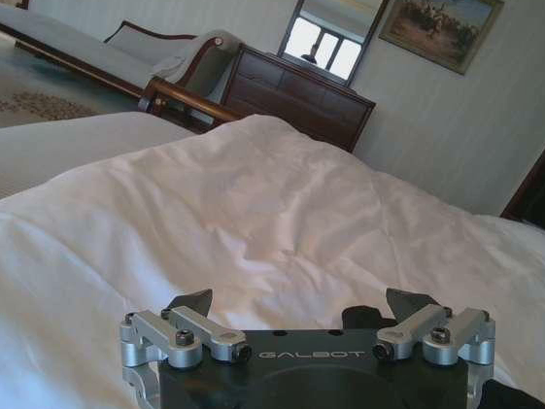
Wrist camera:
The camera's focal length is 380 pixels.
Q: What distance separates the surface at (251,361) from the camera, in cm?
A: about 12.4 cm
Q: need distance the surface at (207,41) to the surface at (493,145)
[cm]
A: about 256.3 cm
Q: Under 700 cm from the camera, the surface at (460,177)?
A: yes
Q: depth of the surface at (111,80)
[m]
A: about 2.886 m
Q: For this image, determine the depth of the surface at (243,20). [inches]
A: about 130.8 in
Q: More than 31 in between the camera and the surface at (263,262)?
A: no
